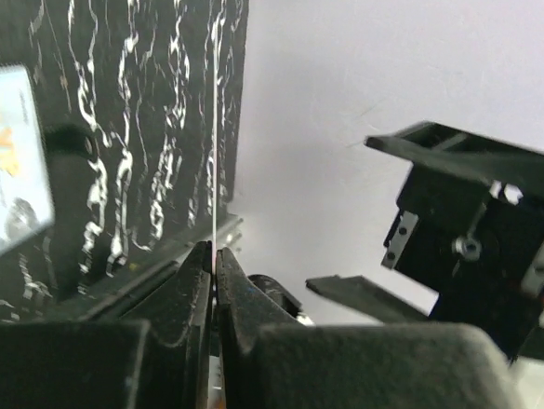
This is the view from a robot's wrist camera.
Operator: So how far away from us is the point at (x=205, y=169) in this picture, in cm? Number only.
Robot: 54.1
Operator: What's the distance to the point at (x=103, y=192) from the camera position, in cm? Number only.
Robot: 31.8
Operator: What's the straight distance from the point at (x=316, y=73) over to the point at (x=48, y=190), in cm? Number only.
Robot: 49.5
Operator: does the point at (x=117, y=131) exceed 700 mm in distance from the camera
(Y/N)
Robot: N
